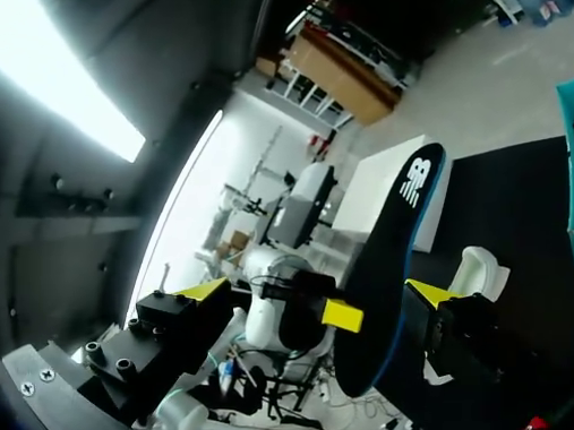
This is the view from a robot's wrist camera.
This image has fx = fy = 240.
Q: How far off is the insole at <391, 260> from whoever took this picture? Report lengths in cm. Tell me briefly.
A: It's 18 centimetres away.
Q: Of point <425, 84> and point <379, 103>, which is a longer way from the camera? Tell me briefly.
A: Farther: point <379, 103>
Q: Which of point <288, 212> and point <351, 135> is at the front, depth-wise? Tell me briefly.
A: Point <288, 212> is closer to the camera.
Q: How much extra depth does point <397, 105> have over point <343, 400>? Report lengths in cm. Tell me briefly.
A: 151 centimetres behind.
Q: Distance, point <351, 135> to the insole at <391, 260>? Report lengths in cm. Tell me briefly.
A: That's roughly 451 centimetres.
